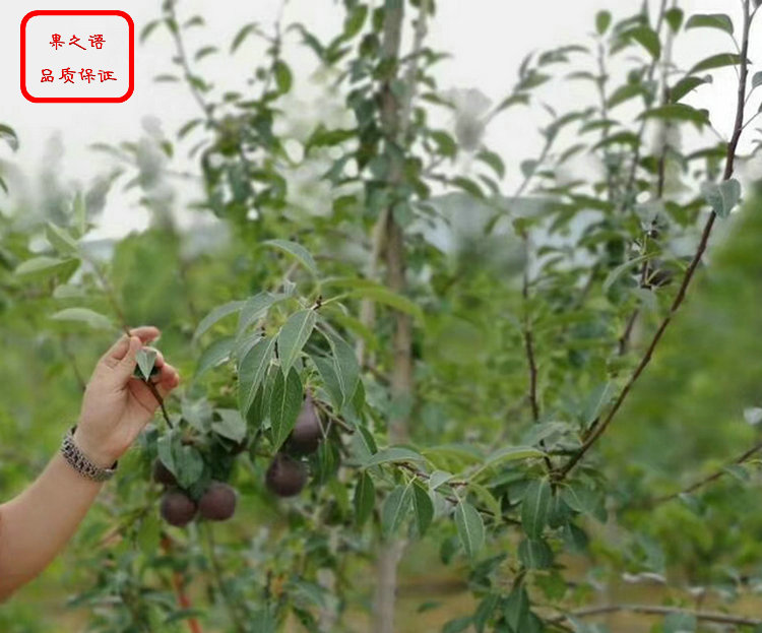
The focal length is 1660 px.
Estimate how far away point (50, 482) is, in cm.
182.5
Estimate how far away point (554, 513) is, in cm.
181.4
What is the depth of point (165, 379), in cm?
178.1
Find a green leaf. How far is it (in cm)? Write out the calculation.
Location: (284, 405)
Edges: (276, 449), (292, 369)
Apparent span = √((292 - 276)² + (449 - 369)²) = 82 px
Actual span ≈ 7.8 cm
Depth = focal length · actual span / apparent span = 1660 · 7.8 / 82 = 157.9 cm
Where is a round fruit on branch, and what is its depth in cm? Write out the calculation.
Location: (306, 431)
Edges: (300, 454), (311, 396)
Apparent span = √((311 - 300)² + (454 - 396)²) = 59 px
Actual span ≈ 6.5 cm
Depth = focal length · actual span / apparent span = 1660 · 6.5 / 59 = 182.9 cm
